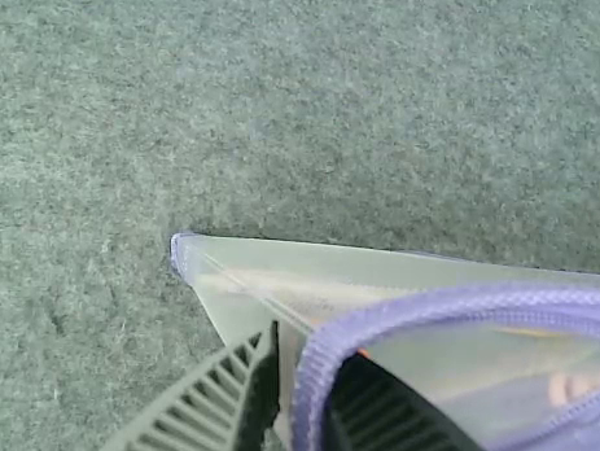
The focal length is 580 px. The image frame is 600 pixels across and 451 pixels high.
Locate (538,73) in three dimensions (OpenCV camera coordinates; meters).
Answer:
(0.171, -0.109, 0.417)

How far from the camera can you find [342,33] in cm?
37.6

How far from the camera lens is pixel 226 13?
35.5 cm

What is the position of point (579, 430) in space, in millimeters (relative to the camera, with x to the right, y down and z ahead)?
(80, 59, 162)

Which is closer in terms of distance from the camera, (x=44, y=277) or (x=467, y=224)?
(x=44, y=277)

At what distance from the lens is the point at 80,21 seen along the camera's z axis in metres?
0.327

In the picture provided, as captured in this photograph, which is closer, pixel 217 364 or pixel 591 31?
pixel 217 364

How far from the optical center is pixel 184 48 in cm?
34.0

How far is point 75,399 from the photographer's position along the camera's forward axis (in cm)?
27.4

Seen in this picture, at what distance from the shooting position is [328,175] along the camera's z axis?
34.5 cm

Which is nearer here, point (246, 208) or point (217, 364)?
point (217, 364)

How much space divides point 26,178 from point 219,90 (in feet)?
0.367

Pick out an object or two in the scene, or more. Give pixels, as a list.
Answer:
- pouch (461,347)

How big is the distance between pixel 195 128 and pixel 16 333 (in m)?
0.136

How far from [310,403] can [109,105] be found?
0.817 ft

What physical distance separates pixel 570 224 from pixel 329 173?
173 millimetres

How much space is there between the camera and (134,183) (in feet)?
1.018

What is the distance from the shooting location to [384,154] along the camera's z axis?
360 mm
